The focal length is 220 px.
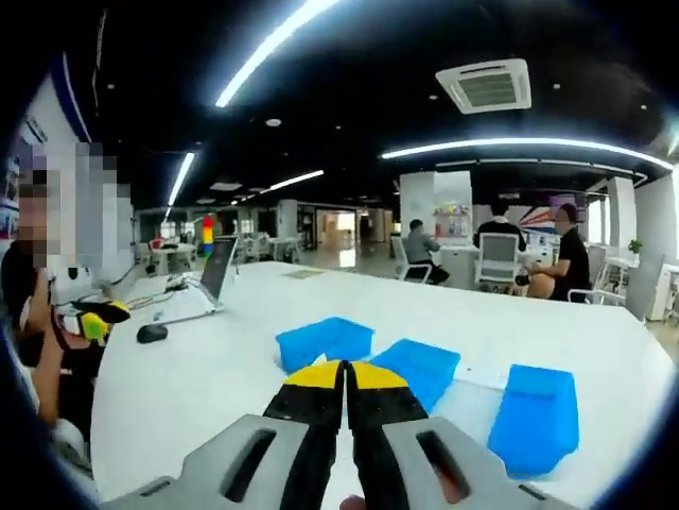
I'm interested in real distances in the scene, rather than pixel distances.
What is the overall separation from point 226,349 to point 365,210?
177.57 inches

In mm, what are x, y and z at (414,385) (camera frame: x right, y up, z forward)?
(116, -213, 317)

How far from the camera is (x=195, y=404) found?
238 millimetres

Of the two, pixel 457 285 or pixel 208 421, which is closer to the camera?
pixel 208 421

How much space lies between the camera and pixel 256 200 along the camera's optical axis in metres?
5.121

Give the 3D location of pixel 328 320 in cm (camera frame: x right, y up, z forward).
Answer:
(-3.7, -14.5, 50.0)

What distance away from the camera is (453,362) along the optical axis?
0.312 meters

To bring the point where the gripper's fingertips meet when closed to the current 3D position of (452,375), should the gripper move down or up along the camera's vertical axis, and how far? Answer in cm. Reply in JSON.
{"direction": "down", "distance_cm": 13.8}

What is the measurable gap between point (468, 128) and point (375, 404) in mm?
3677

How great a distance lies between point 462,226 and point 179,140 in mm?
5080

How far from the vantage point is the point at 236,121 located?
8.396ft

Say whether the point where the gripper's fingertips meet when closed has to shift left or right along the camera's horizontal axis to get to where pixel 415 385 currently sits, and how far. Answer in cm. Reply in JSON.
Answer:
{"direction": "right", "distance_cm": 10.7}

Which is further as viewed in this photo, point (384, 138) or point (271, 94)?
point (384, 138)

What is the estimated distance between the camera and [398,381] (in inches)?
3.31

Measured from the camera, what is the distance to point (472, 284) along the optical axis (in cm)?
271.3

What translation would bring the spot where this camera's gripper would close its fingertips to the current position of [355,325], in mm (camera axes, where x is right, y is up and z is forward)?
(13, -93, 341)

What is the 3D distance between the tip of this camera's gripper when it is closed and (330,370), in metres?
0.037

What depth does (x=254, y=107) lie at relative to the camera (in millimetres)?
2299

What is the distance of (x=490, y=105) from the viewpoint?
1.669 m

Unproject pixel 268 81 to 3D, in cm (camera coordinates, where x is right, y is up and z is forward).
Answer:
(-83.1, 193.1, 180.8)

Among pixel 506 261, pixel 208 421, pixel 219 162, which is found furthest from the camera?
pixel 219 162

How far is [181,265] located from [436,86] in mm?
6027

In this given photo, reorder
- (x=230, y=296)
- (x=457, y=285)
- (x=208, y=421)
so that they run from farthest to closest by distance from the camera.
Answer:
(x=457, y=285), (x=230, y=296), (x=208, y=421)

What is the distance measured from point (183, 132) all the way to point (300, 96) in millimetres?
2038

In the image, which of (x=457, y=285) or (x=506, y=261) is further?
(x=457, y=285)

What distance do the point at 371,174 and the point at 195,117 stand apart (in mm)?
3653

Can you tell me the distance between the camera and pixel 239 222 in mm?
5206
